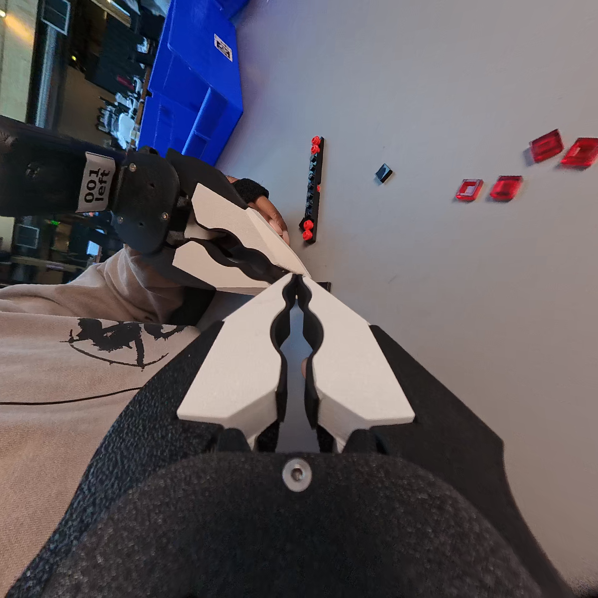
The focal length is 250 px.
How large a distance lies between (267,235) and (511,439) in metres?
0.158

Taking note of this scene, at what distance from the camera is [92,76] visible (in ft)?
14.662

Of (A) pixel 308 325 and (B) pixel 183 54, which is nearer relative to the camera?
(A) pixel 308 325

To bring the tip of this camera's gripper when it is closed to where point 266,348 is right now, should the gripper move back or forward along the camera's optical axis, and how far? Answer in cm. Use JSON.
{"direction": "back", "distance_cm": 6.9}

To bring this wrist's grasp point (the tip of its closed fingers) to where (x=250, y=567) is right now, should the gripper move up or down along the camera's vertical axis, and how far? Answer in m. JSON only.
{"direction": "down", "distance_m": 0.056}

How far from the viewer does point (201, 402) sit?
6.7 centimetres

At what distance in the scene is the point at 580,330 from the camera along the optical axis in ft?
0.265

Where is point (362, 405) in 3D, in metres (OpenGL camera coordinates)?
(0.017, -0.028, -0.067)

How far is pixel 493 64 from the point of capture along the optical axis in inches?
4.50

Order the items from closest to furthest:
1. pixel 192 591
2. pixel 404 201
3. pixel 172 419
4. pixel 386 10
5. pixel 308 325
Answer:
pixel 192 591, pixel 172 419, pixel 308 325, pixel 404 201, pixel 386 10

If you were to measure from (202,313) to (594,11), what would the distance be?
371 millimetres

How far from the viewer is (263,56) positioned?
0.337m

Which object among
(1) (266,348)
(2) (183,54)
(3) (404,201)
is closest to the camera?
(1) (266,348)

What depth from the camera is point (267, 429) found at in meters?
0.185

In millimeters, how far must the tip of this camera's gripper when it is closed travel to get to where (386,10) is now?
195

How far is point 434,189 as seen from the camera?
0.126m

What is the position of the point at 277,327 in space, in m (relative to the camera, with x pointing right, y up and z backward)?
(-0.008, -0.011, -0.097)

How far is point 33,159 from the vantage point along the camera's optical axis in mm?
123

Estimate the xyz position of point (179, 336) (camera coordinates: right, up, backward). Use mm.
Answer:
(-155, -49, -326)

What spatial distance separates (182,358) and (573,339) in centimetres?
12.7

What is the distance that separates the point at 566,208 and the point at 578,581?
0.378 ft

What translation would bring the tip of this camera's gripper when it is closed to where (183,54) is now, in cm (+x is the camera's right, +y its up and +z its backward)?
(-13.6, 27.3, -14.2)

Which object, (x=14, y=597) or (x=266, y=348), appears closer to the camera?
(x=14, y=597)

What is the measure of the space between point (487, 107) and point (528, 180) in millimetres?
43

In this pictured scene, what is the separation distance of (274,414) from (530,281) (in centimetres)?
10.2

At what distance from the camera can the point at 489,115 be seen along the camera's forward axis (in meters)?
0.112
